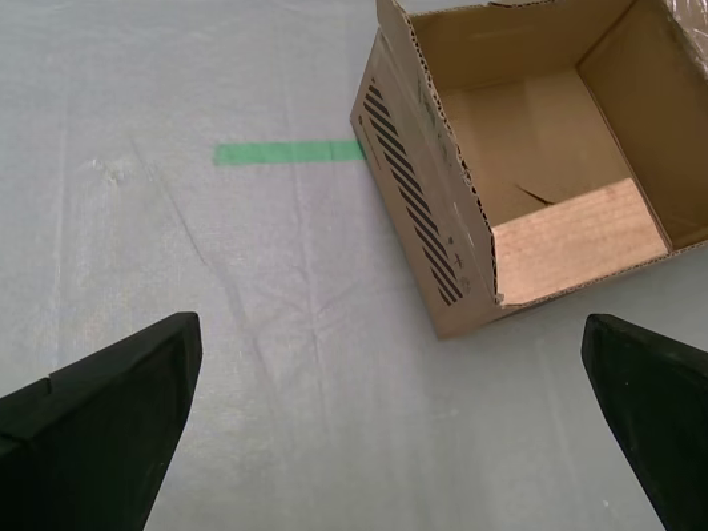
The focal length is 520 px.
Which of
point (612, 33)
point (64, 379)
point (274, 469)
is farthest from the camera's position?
point (612, 33)

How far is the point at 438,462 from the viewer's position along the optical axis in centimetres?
29.6

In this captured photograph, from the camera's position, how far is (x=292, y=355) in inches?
11.74

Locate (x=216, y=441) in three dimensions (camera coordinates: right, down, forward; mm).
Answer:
(-73, 93, 278)

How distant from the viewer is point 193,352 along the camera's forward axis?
0.102 m

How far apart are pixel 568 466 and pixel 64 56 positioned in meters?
0.402

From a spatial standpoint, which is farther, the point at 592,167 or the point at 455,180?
the point at 592,167

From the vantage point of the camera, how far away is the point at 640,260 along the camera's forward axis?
0.289 m

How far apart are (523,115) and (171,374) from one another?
354 millimetres

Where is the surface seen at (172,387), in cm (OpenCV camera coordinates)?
(-3.2, 2.1, 9.1)

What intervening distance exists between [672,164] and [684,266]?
74 mm

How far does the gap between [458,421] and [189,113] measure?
25.2cm

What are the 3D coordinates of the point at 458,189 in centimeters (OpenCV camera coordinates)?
(4.3, -3.2, 21.7)

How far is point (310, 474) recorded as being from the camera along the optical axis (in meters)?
0.282

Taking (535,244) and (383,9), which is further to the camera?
(535,244)

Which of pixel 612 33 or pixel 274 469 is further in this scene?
pixel 612 33

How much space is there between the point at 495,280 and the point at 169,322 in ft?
0.491

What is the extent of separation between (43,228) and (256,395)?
0.155 m

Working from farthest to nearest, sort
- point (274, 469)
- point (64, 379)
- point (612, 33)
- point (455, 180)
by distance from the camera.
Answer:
point (612, 33)
point (274, 469)
point (455, 180)
point (64, 379)

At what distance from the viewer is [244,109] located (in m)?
0.339

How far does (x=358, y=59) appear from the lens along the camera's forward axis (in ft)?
1.211

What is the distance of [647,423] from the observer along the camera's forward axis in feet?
0.290

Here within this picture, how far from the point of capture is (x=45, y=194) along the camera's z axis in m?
0.299
